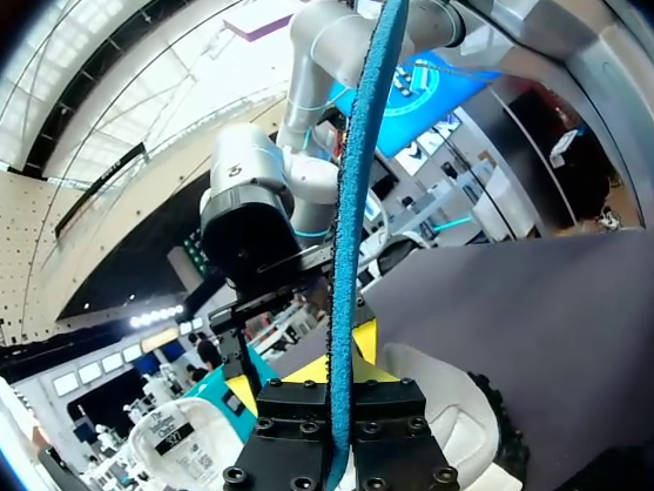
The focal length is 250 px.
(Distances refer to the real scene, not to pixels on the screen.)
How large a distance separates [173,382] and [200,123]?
5720 millimetres

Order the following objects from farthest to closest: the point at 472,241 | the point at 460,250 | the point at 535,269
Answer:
the point at 472,241 > the point at 460,250 > the point at 535,269

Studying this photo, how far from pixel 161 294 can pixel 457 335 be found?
700.1 cm

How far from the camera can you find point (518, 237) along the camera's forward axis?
1474 millimetres

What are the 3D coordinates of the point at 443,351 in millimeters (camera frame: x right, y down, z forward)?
(144, 132, 265)

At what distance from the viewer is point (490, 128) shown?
1330 millimetres

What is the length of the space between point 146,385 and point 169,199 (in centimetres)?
435.5

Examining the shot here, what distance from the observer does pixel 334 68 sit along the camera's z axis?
0.319 meters

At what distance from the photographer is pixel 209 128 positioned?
4589 mm

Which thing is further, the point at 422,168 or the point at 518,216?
the point at 422,168

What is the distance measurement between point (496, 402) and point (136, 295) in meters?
7.277

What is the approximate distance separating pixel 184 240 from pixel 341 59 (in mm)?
6593

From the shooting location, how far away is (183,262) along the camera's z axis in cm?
577.0

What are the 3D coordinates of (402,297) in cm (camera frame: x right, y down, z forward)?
(18.5, 12.8, 58.4)

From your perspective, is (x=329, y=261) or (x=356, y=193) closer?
(x=356, y=193)

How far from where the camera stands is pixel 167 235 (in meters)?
5.535

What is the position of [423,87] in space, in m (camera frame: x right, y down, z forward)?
(0.536, -0.927, 1.148)

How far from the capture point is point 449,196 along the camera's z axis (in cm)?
200.4

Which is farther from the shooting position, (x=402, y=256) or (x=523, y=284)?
(x=402, y=256)

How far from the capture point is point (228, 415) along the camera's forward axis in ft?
1.276

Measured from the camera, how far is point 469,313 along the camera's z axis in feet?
0.973

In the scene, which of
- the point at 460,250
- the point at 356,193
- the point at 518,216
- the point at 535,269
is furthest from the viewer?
the point at 518,216

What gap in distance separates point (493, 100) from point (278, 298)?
6.101 feet
